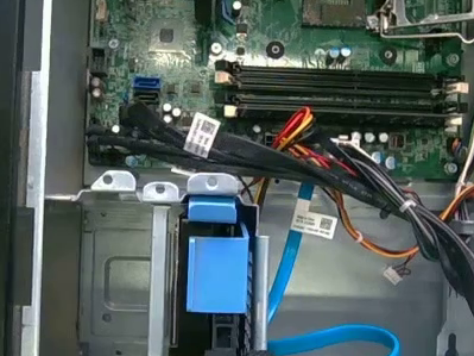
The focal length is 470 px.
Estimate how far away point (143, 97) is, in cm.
30.0
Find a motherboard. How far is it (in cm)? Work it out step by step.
Pixel: (237, 7)
Edges: (92, 37), (459, 39)
Span in the image = sqrt((459 - 92)^2 + (39 - 37)^2) = 367 px
Physical span ≈ 24.2 cm
Depth = focal length * physical span / span in the image = 470 * 24.2 / 367 = 31.0 cm
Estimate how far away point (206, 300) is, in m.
0.163
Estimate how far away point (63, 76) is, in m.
0.238
